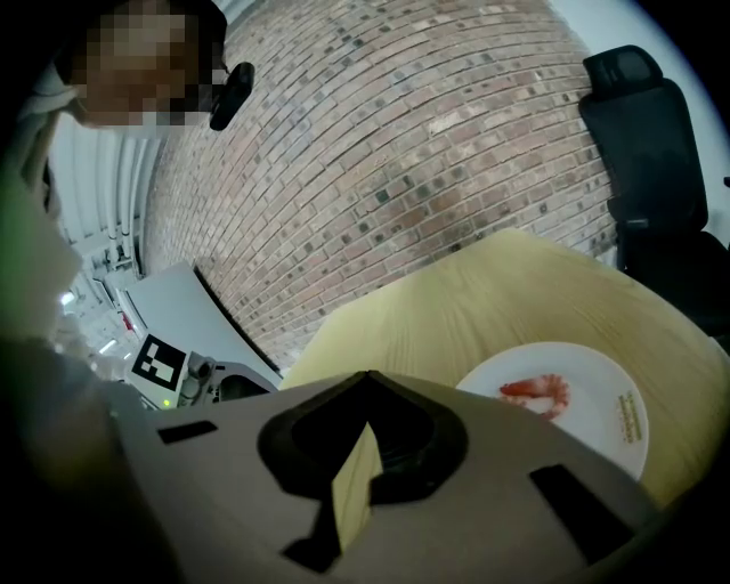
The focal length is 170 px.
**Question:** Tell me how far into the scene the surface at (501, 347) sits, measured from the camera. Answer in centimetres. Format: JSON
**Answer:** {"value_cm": 14.8}

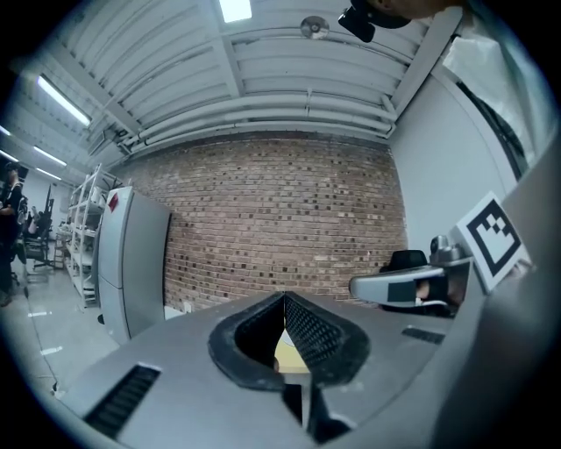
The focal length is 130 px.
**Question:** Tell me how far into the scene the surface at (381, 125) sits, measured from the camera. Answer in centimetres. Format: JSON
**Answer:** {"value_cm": 108.5}

